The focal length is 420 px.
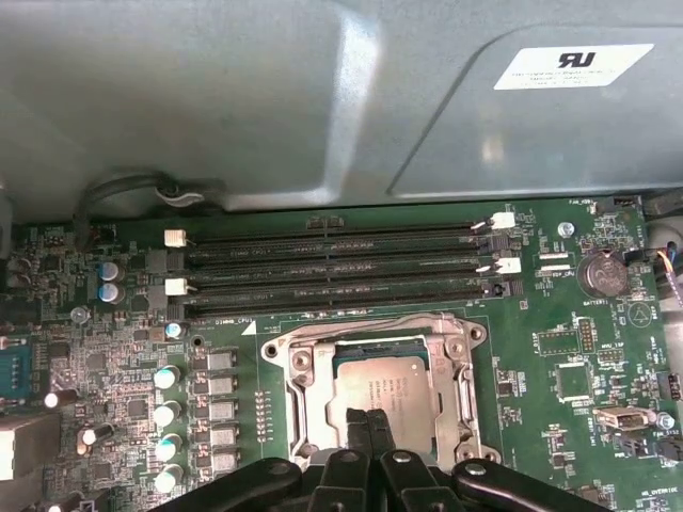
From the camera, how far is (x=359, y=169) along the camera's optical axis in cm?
15.7

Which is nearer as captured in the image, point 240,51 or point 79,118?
point 240,51

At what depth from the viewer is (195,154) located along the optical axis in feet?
0.46

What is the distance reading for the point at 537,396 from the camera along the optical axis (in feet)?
0.64

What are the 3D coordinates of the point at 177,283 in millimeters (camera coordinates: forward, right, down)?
(169, -66, 9)

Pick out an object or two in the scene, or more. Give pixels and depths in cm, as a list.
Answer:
- green motherboard (555, 353): 19.9 cm

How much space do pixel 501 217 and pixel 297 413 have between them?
0.408 feet

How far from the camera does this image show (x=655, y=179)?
0.20 m

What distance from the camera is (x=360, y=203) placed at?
0.20 metres

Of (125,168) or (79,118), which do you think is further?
(125,168)

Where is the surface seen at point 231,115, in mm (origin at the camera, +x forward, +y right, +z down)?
(117, -31, -41)

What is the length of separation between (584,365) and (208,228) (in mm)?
188

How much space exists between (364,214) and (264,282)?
0.185 ft

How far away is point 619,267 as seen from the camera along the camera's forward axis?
0.661 feet

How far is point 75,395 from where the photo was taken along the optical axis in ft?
0.58

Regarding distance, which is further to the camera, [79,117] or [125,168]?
[125,168]

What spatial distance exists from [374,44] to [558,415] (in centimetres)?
18.5

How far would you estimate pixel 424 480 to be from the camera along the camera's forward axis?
0.316 feet
